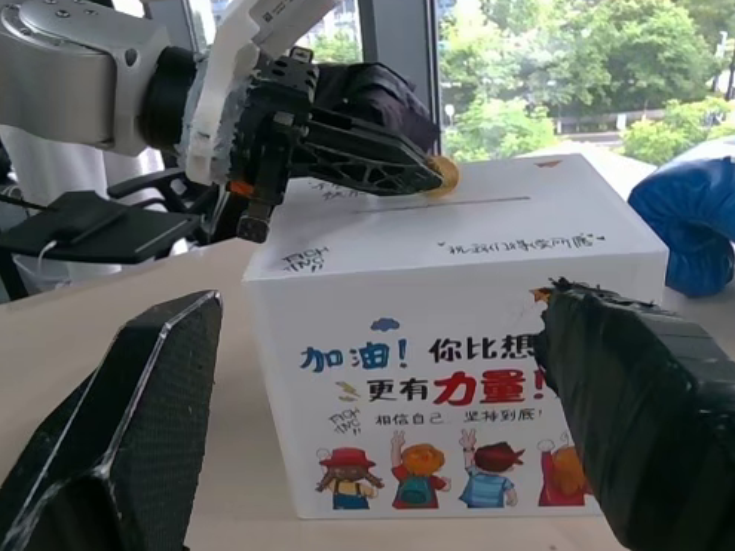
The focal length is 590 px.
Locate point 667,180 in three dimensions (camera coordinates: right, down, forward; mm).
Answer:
(206, -66, 415)

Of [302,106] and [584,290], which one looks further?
[302,106]

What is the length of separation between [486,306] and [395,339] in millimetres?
39

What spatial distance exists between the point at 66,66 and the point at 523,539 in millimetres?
295

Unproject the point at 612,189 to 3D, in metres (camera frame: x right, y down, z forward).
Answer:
(0.112, -0.040, 0.274)

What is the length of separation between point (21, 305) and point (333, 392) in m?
0.421

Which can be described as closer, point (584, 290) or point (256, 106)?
point (584, 290)

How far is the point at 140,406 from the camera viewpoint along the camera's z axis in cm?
6.5

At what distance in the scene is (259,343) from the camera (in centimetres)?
24.5

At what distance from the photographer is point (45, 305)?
531 mm

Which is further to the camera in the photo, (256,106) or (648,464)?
(256,106)

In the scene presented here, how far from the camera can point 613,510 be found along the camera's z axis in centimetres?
8.1

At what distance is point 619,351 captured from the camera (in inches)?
3.16

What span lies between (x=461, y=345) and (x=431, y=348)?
0.012 m

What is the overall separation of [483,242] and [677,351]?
0.166m

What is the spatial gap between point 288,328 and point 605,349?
0.171 m

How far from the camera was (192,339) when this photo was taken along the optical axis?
0.278 feet

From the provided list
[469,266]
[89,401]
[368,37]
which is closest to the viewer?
[89,401]

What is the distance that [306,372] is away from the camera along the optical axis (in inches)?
9.96

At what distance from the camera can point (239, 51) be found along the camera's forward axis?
8.79 inches

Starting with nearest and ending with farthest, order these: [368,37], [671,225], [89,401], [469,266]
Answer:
[89,401] → [469,266] → [671,225] → [368,37]

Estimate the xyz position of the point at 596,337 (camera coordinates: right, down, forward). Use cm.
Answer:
(3.3, 0.9, 8.6)

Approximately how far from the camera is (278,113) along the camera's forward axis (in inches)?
9.57
